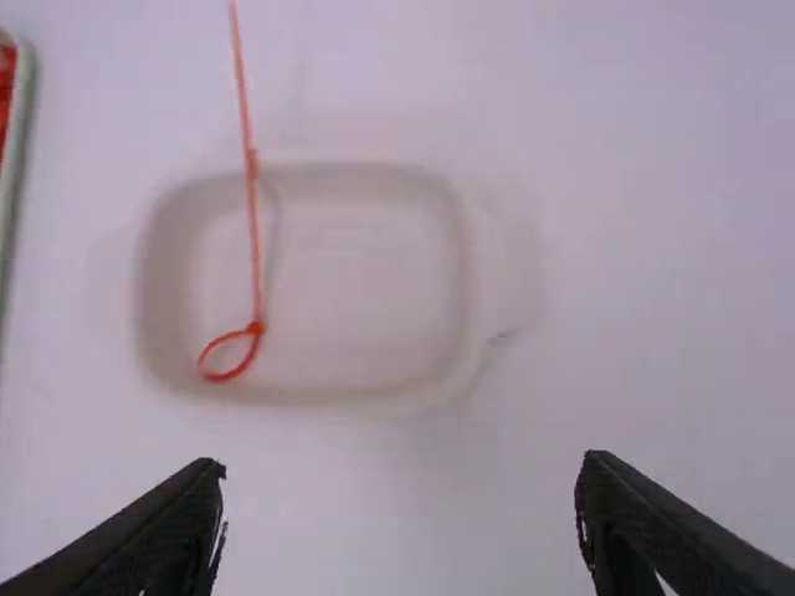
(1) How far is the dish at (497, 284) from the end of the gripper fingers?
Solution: 0.169 m
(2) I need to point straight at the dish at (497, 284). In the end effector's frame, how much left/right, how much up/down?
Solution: 0.049 m to the right, 0.028 m down
